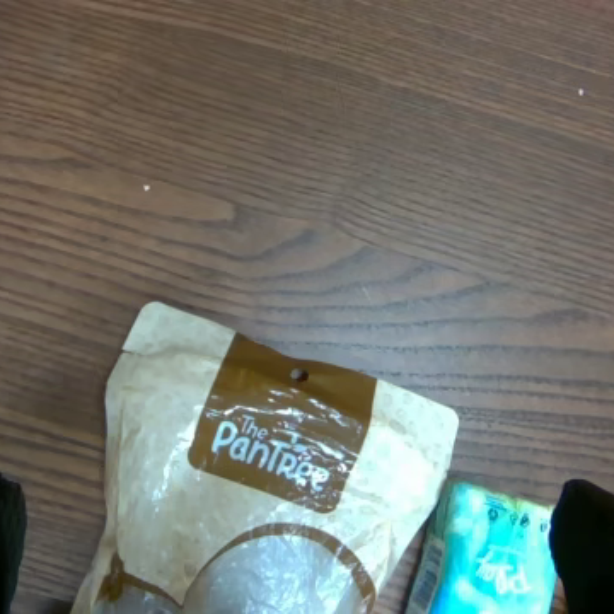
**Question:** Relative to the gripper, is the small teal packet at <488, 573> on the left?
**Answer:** No.

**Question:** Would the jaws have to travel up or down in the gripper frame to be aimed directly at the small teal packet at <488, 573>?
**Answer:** Down.

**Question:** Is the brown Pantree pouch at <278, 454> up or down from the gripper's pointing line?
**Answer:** Down.

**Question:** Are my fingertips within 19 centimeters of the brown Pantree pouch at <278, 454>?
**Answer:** Yes.

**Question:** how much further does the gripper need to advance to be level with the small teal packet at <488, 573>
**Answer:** 3.4 inches.

